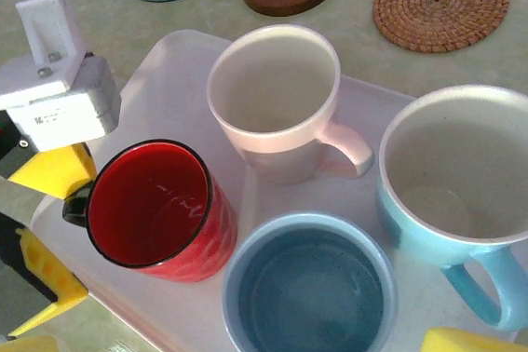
- To push the white tray at (x=182, y=65) off the farther of the photo's left and right edges, which side of it do I poke, left or right?
- left
- Which side, right or left, should the arm veer to avoid clipping the white tray at (x=182, y=65)?
- right
- Gripper shoves the blue mug sideways, camera view: which way does it go, left or right?
- right
